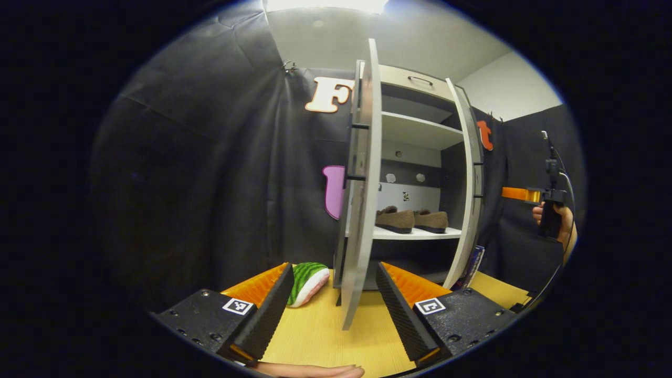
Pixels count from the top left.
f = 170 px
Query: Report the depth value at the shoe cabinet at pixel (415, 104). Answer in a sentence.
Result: The shoe cabinet at pixel (415, 104) is at a depth of 59.4 cm.
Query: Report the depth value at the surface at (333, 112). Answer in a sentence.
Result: The surface at (333, 112) is at a depth of 80.4 cm.
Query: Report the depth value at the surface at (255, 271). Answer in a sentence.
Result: The surface at (255, 271) is at a depth of 62.4 cm.
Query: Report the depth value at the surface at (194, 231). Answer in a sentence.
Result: The surface at (194, 231) is at a depth of 36.5 cm.
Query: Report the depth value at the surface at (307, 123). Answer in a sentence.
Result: The surface at (307, 123) is at a depth of 80.3 cm.
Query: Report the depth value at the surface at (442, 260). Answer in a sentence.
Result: The surface at (442, 260) is at a depth of 59.3 cm.
